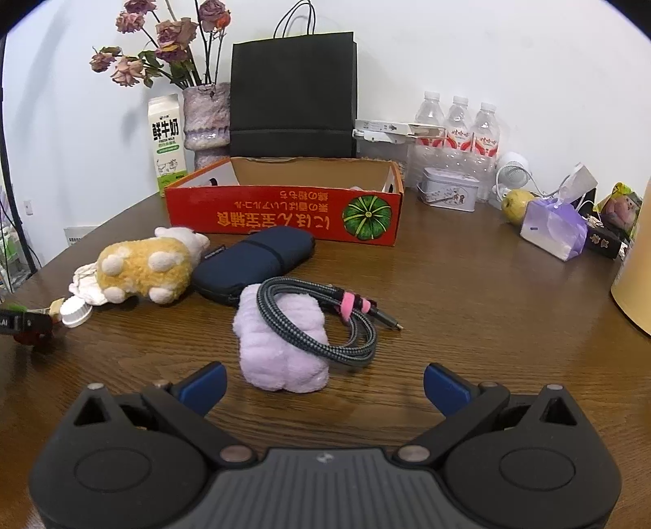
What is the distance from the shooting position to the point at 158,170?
0.552 meters

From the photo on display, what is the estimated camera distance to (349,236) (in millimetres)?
372

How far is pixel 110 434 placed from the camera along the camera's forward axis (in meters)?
0.051

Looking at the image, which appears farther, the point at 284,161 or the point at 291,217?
the point at 284,161

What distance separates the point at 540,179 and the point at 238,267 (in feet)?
2.279

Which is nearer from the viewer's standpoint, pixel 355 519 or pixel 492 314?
pixel 355 519

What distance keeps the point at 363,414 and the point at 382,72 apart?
64.6cm

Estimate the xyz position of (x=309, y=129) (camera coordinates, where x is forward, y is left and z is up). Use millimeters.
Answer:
(513, 31, 311)

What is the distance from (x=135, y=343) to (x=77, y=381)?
65 mm

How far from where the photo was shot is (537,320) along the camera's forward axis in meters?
0.254

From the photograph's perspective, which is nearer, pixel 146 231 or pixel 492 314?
pixel 492 314

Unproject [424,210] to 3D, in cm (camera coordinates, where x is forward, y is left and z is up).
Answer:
(50.3, -17.4, 14.9)

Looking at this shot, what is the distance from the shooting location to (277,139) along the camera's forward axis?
21.02 inches

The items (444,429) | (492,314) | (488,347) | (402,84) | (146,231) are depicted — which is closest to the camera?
(444,429)

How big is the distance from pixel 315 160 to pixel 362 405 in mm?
475

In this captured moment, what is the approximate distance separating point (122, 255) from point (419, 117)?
59.8cm

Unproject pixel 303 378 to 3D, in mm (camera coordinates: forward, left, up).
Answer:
(177, 14, -51)

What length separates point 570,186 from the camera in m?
0.343

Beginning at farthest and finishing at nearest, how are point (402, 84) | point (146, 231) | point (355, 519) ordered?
1. point (402, 84)
2. point (146, 231)
3. point (355, 519)

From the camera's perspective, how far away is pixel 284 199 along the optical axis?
35.5 centimetres

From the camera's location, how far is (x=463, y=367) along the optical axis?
0.211 metres

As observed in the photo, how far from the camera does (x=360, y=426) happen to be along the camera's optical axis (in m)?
0.173

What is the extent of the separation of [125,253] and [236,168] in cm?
39.5
